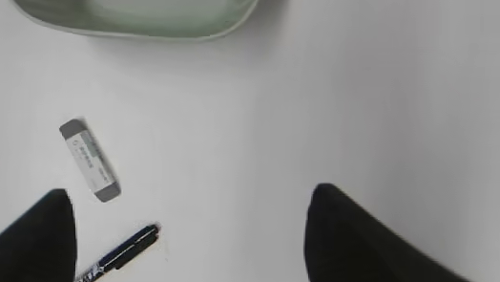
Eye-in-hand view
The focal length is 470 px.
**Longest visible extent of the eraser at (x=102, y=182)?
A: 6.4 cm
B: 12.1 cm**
A

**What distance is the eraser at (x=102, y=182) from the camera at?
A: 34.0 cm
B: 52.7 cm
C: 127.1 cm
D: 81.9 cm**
A

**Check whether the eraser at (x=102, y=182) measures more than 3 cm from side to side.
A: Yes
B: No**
B

